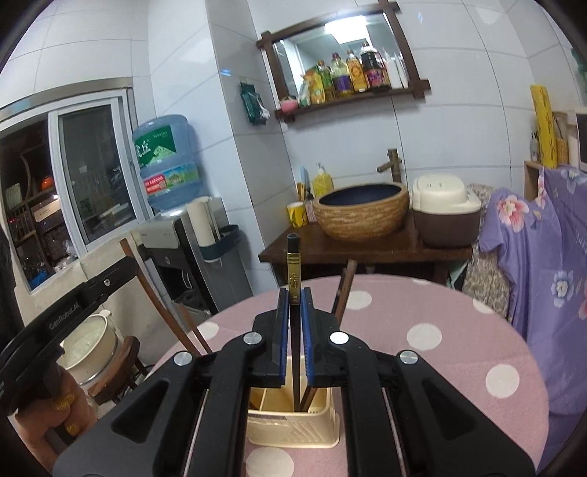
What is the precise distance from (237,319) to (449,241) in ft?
2.08

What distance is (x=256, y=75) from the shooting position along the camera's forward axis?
912mm

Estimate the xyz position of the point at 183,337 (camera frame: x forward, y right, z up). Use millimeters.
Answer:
(201, -117, -107)

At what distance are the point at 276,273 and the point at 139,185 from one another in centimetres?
81.1

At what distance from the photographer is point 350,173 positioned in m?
1.07

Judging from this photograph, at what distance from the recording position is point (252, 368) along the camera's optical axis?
64 mm

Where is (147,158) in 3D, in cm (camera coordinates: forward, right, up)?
(70.7, -57.2, 30.7)

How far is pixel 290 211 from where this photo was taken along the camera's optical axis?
1.10m

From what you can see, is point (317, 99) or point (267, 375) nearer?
point (267, 375)

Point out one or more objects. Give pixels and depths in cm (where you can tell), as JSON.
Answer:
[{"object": "rice cooker", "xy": [445, 212], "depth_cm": 51.4}, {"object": "water dispenser", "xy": [172, 228]}, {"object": "woven basin", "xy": [361, 211], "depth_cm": 69.0}, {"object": "gold band", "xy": [293, 271]}, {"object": "cream holder", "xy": [293, 425], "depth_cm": 16.4}]

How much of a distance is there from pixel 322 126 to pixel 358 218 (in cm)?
59.1

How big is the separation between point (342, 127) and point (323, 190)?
0.33 m

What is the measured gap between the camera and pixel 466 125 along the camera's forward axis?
28.10 inches

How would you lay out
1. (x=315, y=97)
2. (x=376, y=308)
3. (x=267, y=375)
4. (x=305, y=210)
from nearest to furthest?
(x=267, y=375)
(x=376, y=308)
(x=315, y=97)
(x=305, y=210)

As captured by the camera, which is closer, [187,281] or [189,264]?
[189,264]

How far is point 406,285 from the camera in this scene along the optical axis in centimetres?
49.5

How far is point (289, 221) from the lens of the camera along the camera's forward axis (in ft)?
3.76

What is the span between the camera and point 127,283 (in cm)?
81.2
